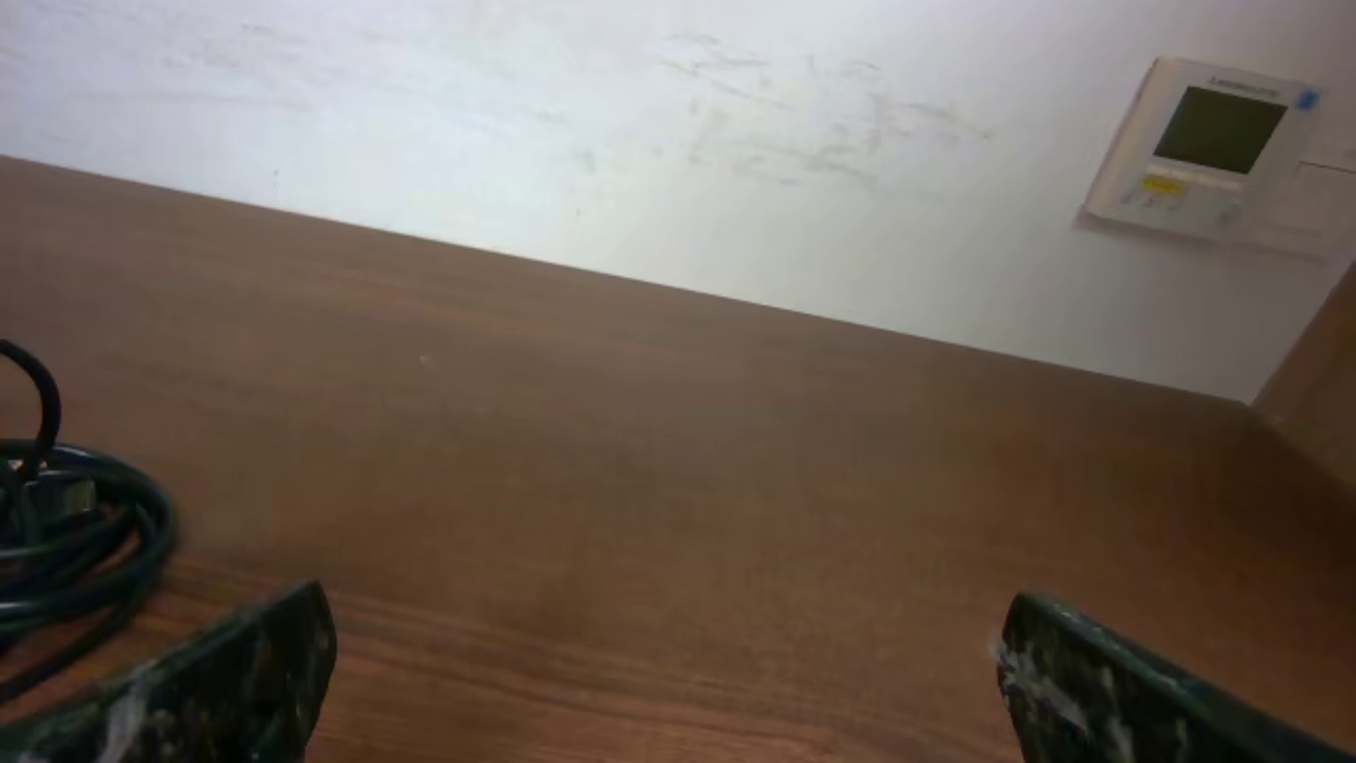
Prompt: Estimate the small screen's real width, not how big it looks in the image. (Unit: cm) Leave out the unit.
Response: 5.4

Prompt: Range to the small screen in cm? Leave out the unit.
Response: 54.8

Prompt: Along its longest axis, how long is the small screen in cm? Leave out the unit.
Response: 8.2

